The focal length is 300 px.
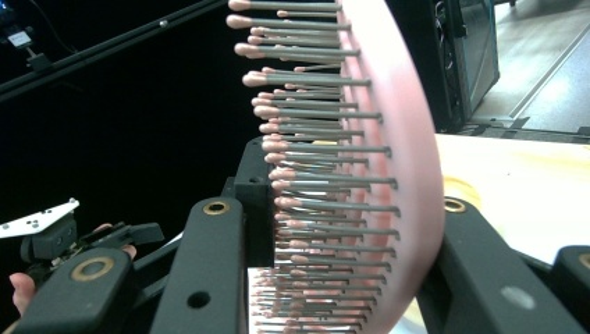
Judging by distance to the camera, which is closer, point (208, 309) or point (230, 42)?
point (208, 309)

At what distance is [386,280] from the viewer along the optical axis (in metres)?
0.073

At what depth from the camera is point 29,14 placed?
32.96 inches

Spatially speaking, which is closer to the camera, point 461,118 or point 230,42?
point 230,42

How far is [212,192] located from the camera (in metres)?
1.284

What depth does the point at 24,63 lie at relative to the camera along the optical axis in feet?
2.789

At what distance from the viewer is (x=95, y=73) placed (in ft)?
3.194

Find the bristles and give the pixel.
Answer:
(313, 183)

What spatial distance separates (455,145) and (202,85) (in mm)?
959

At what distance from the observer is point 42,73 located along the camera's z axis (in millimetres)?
858

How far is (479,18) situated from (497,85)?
505 mm

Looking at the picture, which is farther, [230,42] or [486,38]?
[486,38]

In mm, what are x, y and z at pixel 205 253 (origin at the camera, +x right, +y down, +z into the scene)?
(-18, 18, 61)

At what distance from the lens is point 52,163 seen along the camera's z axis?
3.211ft

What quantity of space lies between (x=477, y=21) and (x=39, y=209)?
2168mm

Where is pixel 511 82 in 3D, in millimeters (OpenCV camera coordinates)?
(1370, -531, 1896)

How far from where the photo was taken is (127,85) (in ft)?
3.379

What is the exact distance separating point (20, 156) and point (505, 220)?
123.9 centimetres
